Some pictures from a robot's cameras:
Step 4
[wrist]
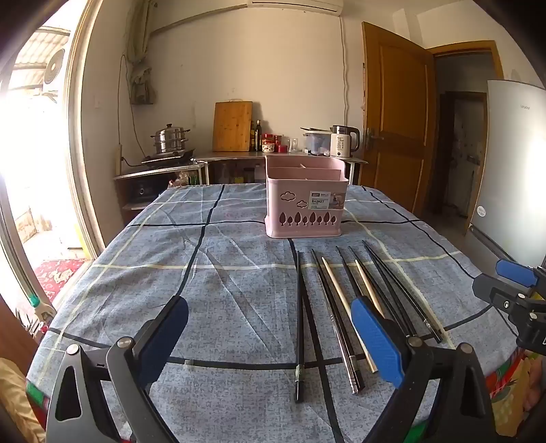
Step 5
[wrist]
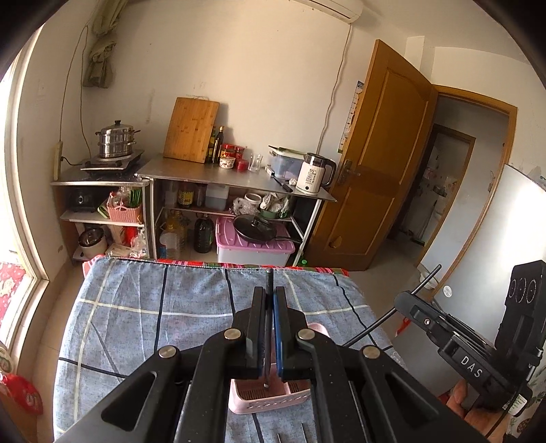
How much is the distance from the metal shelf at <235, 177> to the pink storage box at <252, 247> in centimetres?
About 45.2 cm.

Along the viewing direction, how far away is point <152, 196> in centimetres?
About 101.3 cm.

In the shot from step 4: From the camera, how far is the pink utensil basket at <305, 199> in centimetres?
About 35.8 cm.

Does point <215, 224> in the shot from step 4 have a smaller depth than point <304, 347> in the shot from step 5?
No.

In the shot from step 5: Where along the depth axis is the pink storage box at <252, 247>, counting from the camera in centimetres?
About 133.9 cm.

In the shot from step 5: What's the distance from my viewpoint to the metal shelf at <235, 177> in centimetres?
About 121.4 cm.

